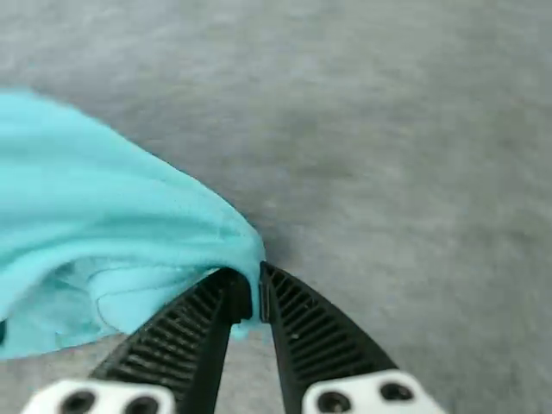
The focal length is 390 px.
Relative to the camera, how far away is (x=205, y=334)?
0.315ft

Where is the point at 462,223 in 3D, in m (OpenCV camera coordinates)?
(0.112, 0.012, 0.227)

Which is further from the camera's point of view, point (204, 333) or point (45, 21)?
point (45, 21)

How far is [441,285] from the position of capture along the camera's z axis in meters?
0.230

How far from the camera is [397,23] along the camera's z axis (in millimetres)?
219

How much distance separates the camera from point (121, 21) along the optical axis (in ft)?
0.743

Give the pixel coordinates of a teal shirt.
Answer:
(104, 224)

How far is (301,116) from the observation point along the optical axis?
0.226m

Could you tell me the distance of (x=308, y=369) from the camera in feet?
0.282

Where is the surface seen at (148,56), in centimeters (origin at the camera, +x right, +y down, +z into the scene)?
(-6.9, -8.5, 22.8)

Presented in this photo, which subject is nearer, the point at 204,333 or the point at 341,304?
the point at 204,333

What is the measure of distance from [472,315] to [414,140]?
0.353 ft

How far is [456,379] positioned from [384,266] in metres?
0.080

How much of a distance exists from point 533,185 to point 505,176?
16 mm

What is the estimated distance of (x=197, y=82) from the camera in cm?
22.8

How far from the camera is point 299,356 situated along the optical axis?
0.090 metres

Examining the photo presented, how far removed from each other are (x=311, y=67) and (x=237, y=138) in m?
0.058
